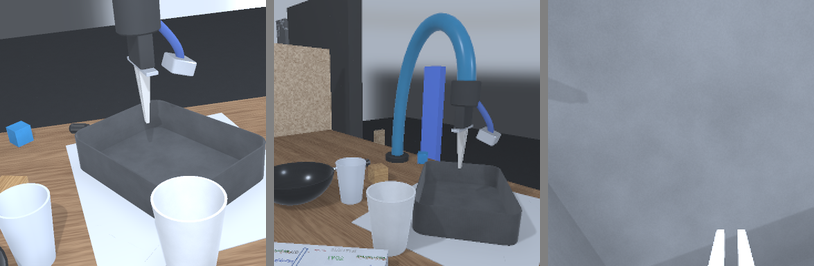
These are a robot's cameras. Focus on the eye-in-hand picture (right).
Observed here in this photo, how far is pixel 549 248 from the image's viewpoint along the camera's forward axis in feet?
0.570

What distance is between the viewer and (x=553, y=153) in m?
0.187

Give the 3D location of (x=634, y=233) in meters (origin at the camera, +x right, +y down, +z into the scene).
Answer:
(-0.028, 0.063, 0.197)

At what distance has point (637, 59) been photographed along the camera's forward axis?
0.163 metres

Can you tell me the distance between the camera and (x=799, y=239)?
183mm

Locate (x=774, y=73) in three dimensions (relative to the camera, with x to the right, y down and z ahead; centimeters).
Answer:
(4.9, -3.1, 15.4)

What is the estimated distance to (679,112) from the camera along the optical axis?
16.8 cm

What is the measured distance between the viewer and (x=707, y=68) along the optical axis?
0.159 metres

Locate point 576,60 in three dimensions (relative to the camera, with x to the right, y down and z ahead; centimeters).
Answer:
(-5.2, -3.7, 16.8)

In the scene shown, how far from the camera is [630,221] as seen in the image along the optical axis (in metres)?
0.194

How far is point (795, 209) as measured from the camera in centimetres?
17.7

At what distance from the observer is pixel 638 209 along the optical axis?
191mm
